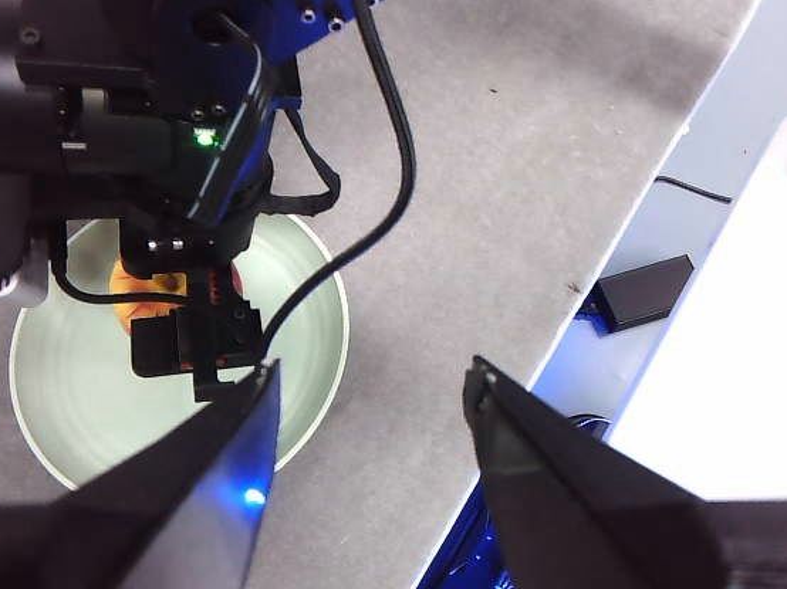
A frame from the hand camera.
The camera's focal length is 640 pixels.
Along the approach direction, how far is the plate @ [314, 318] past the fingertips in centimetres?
25.6
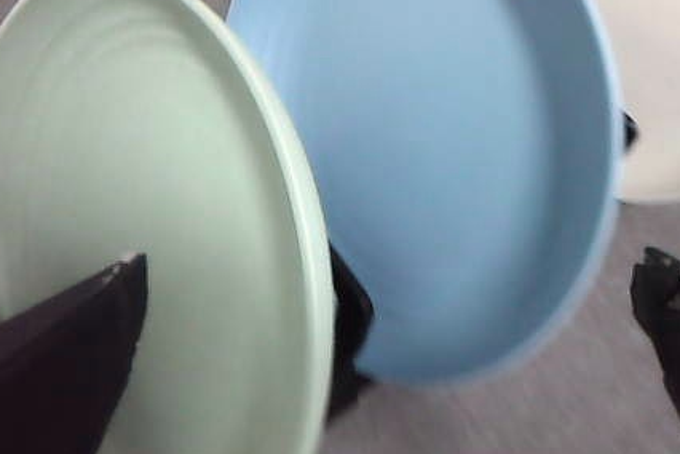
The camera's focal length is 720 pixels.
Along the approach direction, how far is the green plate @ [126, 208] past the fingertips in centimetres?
11.4
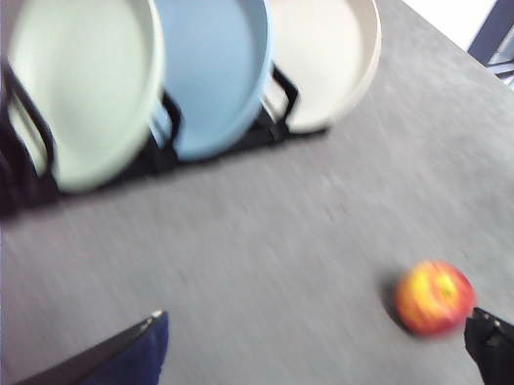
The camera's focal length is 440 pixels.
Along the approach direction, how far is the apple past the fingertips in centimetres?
25.9
